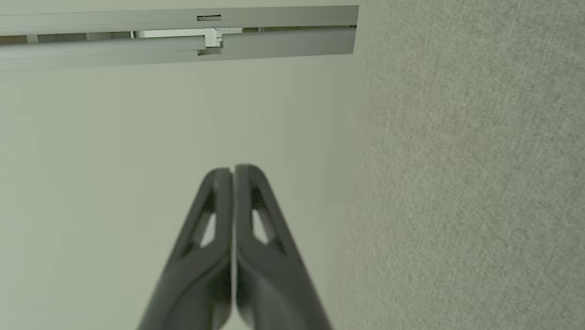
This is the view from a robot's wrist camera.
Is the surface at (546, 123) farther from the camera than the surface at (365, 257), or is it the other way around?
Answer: surface at (365, 257)
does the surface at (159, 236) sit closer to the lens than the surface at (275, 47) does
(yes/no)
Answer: no
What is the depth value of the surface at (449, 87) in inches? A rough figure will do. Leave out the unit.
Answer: 10
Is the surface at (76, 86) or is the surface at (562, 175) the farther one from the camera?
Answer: surface at (76, 86)
